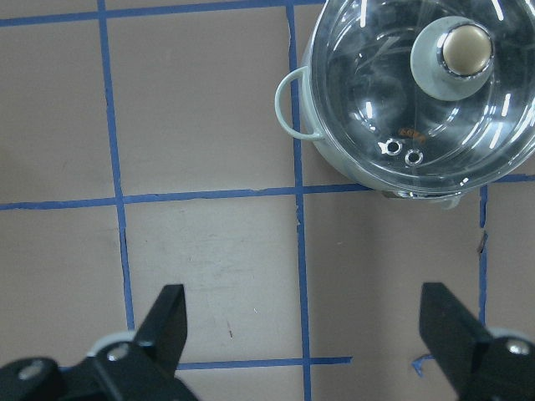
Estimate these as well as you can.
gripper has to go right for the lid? Yes
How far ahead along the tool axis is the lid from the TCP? Around 0.202 meters
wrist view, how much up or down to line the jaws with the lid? 0.098 meters up
